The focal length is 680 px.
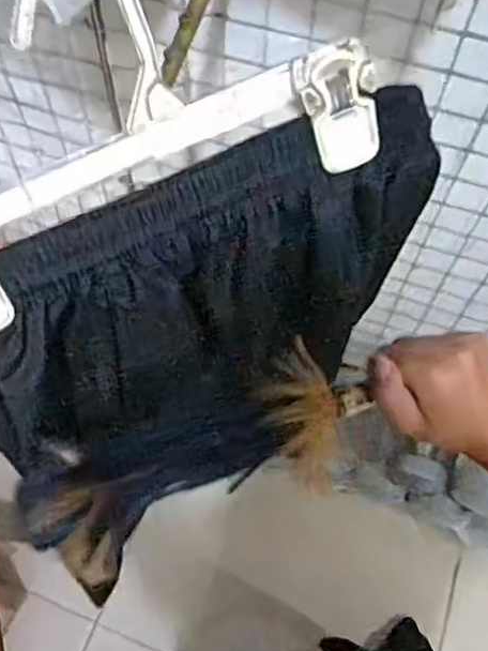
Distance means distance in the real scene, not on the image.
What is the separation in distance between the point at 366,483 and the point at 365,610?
0.240 meters

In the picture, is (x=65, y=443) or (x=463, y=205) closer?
(x=65, y=443)

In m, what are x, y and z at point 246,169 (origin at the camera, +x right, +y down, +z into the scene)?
(0.001, -0.081, 0.348)

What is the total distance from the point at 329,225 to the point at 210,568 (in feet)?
3.498

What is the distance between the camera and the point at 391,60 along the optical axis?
2.325ft

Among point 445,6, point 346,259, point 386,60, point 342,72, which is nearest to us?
point 342,72

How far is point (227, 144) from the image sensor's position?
33.8 centimetres

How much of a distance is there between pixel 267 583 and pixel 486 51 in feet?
3.359

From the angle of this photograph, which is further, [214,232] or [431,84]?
[431,84]

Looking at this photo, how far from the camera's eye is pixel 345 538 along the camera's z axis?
52.59 inches

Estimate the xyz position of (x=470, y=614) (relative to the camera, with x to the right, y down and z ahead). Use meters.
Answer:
(0.413, 0.526, 1.287)

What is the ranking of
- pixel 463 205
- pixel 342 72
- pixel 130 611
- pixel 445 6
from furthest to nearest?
pixel 130 611 > pixel 463 205 > pixel 445 6 > pixel 342 72

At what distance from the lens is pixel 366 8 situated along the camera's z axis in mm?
661

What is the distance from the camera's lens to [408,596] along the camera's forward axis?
1.315 m

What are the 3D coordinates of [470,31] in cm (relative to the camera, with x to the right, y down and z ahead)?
(21.7, -28.2, 64.9)

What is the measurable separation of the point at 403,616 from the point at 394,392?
3.348ft

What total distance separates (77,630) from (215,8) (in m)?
1.046

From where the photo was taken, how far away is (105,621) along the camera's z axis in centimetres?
123.8

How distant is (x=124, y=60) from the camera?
0.840m

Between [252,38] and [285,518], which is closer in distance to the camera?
[252,38]

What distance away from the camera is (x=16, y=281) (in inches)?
12.86

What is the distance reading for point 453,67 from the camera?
690 millimetres
